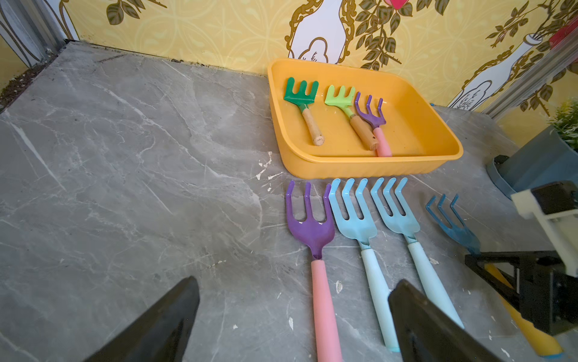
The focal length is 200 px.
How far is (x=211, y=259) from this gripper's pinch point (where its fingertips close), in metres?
0.178

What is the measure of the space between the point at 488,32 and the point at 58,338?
0.901 meters

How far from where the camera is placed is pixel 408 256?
0.306m

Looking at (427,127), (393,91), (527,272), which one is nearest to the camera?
(527,272)

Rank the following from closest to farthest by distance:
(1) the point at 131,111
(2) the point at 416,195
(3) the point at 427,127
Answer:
(1) the point at 131,111, (2) the point at 416,195, (3) the point at 427,127

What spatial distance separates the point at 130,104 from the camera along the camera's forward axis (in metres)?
0.334

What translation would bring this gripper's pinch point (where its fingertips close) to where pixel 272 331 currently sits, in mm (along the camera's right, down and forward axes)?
(-19, 106, 121)

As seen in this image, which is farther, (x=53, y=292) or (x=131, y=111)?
(x=131, y=111)

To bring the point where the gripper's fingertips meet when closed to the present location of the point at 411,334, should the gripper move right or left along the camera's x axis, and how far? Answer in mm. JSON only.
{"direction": "right", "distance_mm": 48}

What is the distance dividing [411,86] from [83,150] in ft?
2.026

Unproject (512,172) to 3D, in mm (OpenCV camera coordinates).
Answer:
(485, -7, 441)

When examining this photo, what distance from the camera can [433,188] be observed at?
0.404 m

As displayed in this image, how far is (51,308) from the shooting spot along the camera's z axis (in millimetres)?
186

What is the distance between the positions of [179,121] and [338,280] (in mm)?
338

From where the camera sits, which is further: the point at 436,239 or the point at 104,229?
the point at 436,239

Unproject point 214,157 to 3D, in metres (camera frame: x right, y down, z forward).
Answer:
(-0.120, -0.026, 0.319)

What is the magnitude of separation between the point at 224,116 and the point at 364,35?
0.373 meters

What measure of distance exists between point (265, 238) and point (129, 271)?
14.9cm

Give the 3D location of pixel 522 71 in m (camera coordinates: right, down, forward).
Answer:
(0.697, -0.292, 0.603)

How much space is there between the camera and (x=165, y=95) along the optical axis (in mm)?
364

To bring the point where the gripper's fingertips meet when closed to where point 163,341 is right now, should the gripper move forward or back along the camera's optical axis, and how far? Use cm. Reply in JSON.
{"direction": "back", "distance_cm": 1.7}

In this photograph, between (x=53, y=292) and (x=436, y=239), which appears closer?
(x=53, y=292)

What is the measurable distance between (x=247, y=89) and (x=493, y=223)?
552 mm

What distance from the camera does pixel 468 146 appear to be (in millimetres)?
526

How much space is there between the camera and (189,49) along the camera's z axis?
0.444 metres

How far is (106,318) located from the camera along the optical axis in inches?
7.53

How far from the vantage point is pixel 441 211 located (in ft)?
1.192
